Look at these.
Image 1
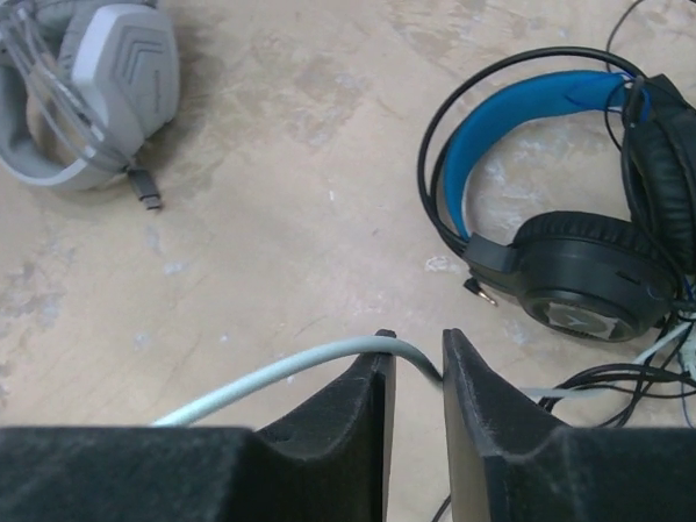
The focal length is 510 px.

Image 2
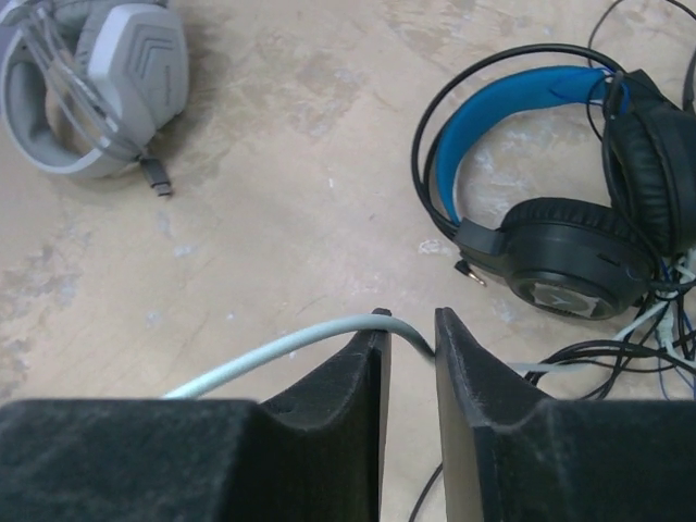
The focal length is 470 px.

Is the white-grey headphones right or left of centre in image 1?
Left.
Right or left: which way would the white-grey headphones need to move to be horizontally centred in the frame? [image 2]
Right.
